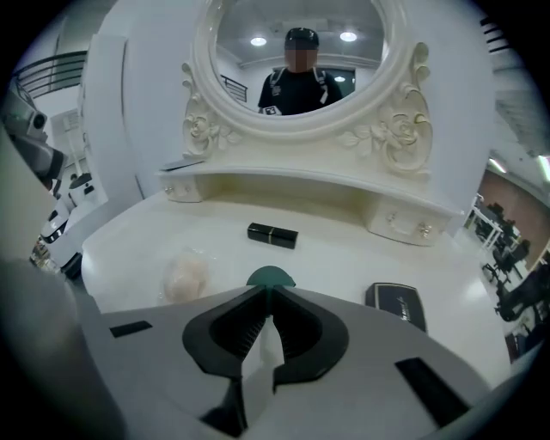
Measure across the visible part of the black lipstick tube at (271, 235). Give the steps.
Actual span ≈ 7.4 cm
Endpoints: (246, 230), (295, 240)
Span in pixels = √((295 − 246)² + (240 − 230)²) = 50 px
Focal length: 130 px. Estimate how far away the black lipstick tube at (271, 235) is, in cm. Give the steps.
Distance = focal length × actual span ÷ span in pixels = 130 × 7.4 ÷ 50 = 19.2 cm
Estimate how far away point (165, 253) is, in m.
0.170
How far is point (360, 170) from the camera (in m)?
0.234
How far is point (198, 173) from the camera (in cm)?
24.6
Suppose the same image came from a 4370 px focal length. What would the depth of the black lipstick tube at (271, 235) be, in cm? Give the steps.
Distance = focal length × actual span ÷ span in pixels = 4370 × 7.4 ÷ 50 = 646.8 cm
